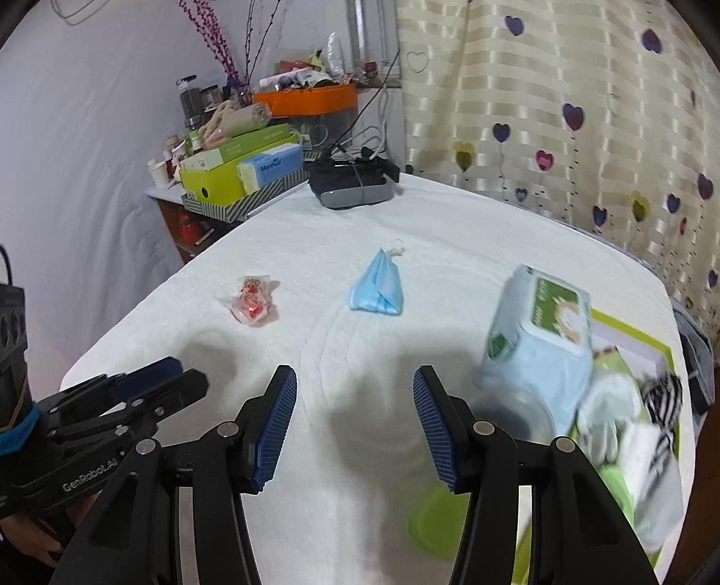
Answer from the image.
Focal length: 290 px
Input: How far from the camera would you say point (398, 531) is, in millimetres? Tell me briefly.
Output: 152 mm.
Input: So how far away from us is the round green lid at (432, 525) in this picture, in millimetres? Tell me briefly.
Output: It's about 151 mm away.
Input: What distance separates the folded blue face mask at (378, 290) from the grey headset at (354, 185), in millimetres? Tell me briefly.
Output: Close to 243 mm.
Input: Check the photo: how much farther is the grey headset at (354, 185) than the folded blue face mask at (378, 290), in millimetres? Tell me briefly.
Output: 164 mm.
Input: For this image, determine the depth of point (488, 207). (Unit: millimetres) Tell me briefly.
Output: Maybe 472 mm.
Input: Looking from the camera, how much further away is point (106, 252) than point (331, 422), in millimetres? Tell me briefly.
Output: Estimated 557 mm.
